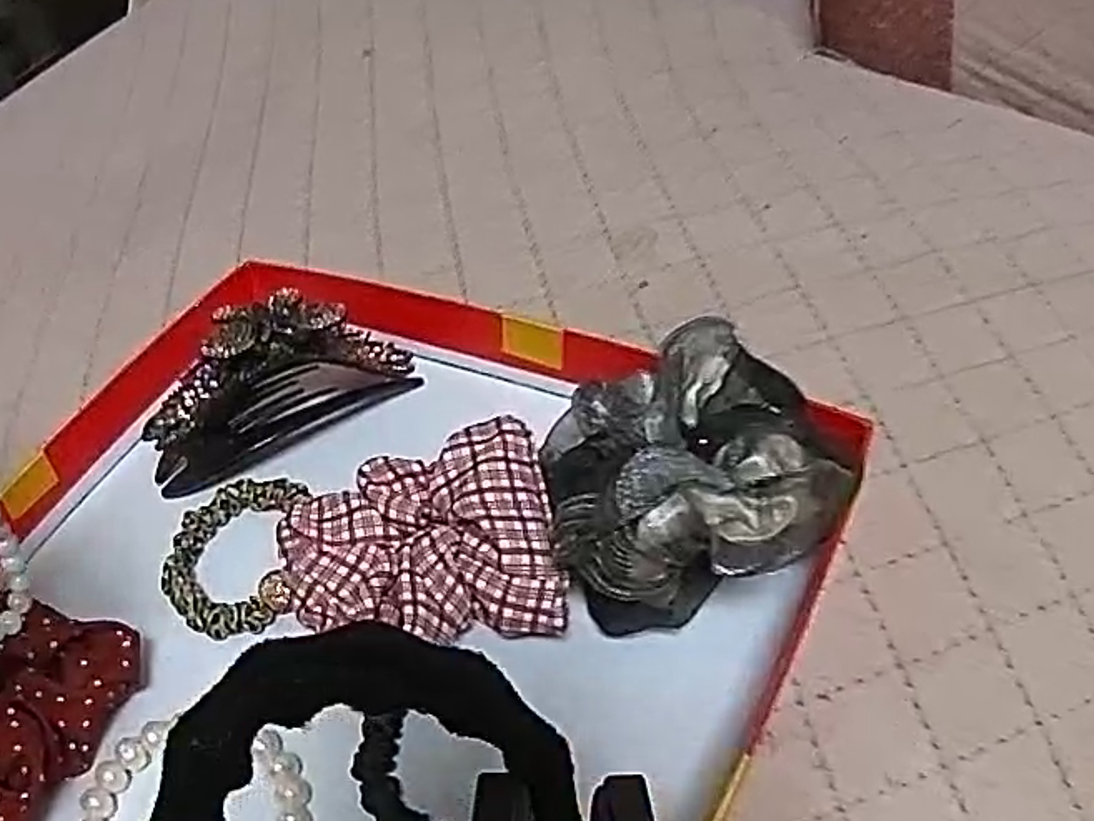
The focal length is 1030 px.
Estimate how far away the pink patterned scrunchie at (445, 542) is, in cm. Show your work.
Actual span ≈ 7.8 cm
Opposite edges: (289, 581), (550, 520)
Span in the image = √((550 − 289)² + (581 − 520)²) = 268 px
Distance = focal length × actual span / span in the image = 1030 × 7.8 / 268 = 30.0 cm
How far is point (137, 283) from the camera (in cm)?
46.2
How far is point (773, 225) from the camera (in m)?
0.438
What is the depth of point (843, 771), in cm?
27.5
